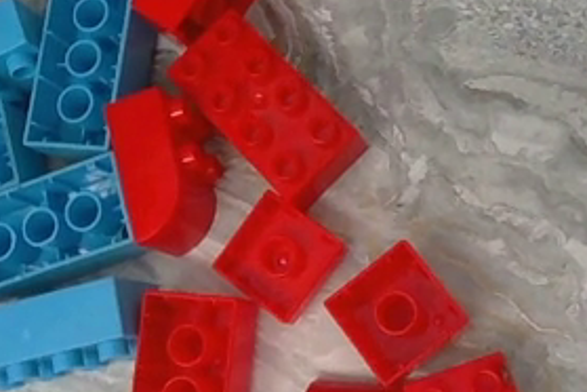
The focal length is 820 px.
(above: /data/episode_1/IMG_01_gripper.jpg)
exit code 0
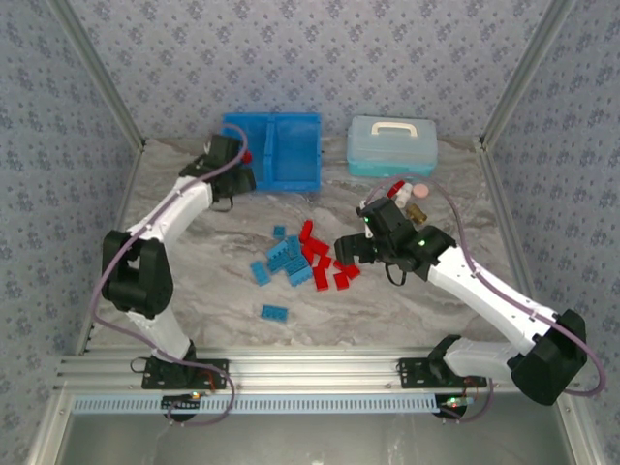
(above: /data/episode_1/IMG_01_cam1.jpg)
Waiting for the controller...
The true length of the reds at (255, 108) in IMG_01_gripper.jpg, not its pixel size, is 6.6 cm.
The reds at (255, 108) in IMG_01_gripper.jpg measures 3.2 cm across.
